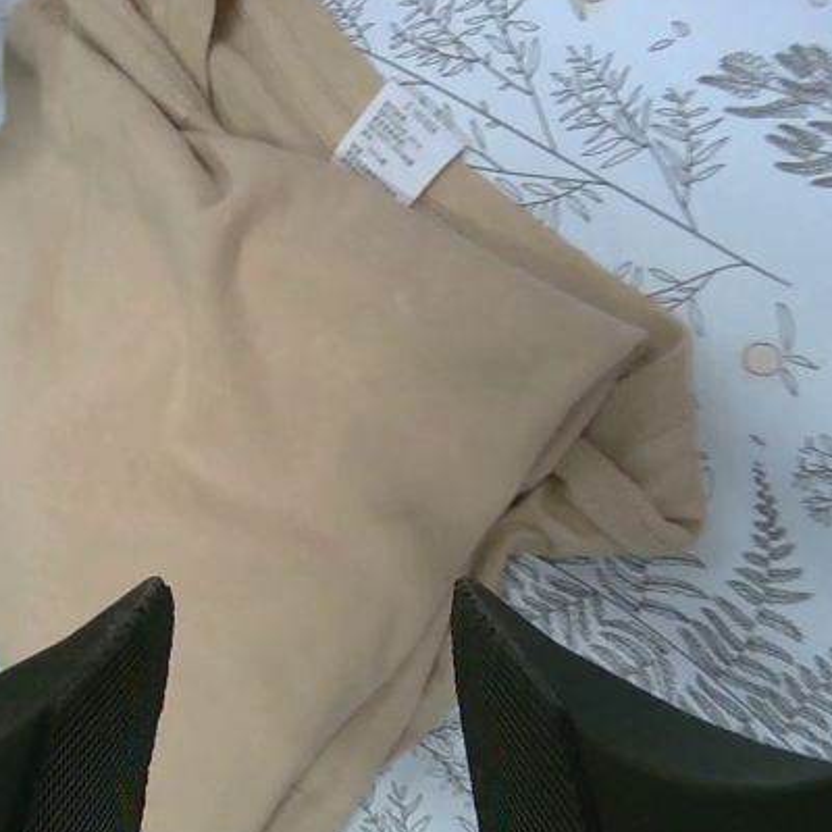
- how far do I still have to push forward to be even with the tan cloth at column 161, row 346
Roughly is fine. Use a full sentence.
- To be level with the tan cloth, the gripper must still advance 104 mm.
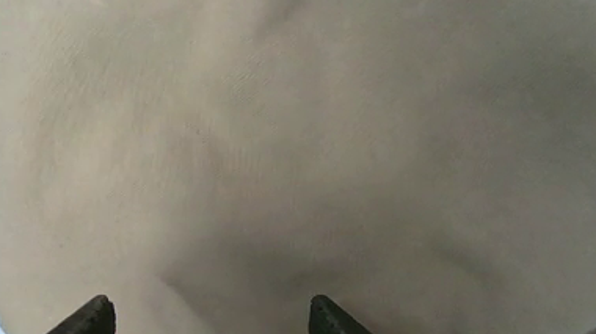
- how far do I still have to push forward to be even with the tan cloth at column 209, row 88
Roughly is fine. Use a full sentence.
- To be level with the tan cloth, the gripper must still advance 45 mm.
